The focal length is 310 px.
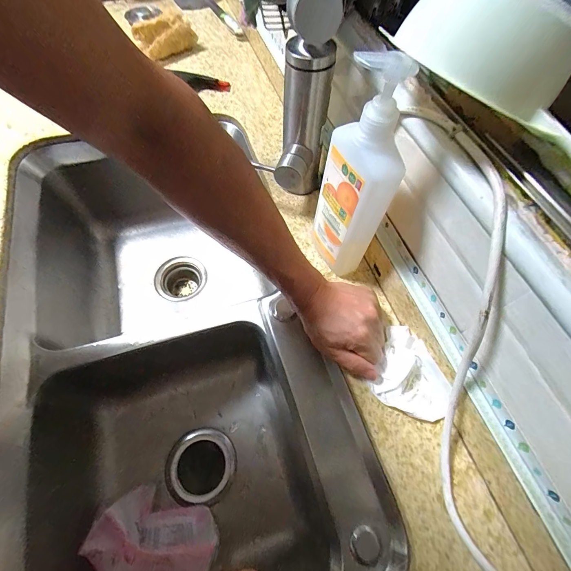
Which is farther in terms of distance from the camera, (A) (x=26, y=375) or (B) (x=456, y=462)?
(A) (x=26, y=375)

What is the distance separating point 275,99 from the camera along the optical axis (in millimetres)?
611

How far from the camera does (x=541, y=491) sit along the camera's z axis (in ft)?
0.878

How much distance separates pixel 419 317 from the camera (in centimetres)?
35.1

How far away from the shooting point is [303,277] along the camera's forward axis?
0.340 meters

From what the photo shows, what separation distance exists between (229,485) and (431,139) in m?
0.527

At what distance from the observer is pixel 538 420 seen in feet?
0.846

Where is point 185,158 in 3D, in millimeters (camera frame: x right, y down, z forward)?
(-81, -104, 249)

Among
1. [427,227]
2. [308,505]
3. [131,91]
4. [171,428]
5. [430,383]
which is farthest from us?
[171,428]

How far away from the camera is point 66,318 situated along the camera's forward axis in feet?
1.765

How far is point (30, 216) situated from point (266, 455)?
0.535m

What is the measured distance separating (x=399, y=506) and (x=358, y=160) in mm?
339

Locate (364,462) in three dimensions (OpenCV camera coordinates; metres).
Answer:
(0.087, 0.195, 0.336)

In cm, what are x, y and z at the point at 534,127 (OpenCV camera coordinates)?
(18.3, -11.6, 22.4)

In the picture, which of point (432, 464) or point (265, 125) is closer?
point (432, 464)

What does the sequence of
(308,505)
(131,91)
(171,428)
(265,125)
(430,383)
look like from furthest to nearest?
1. (265,125)
2. (171,428)
3. (308,505)
4. (430,383)
5. (131,91)

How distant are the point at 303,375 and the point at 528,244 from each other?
0.891ft

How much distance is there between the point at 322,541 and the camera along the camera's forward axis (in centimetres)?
41.5

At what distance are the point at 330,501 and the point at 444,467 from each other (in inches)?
4.95

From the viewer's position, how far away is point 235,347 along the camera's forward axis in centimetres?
54.1

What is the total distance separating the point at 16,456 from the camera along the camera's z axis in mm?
337

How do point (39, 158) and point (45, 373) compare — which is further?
point (39, 158)

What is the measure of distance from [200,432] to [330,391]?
10.13 inches
